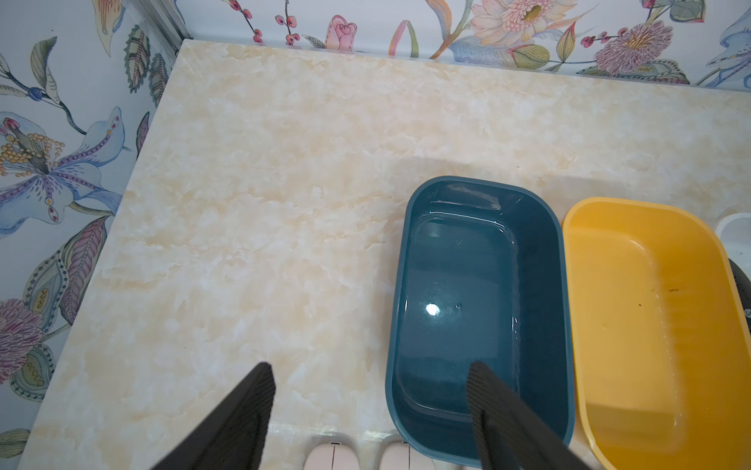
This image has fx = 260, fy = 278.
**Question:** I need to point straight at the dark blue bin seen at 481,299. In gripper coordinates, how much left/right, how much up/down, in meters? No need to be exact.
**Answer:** The gripper should go 0.13 m right and 0.12 m down.

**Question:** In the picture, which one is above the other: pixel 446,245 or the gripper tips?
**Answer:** In the picture, pixel 446,245 is above the gripper tips.

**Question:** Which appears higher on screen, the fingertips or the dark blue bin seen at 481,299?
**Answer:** In the picture, the dark blue bin seen at 481,299 appears higher than the fingertips.

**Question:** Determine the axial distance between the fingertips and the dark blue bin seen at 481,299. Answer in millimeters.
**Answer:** Approx. 181 mm.

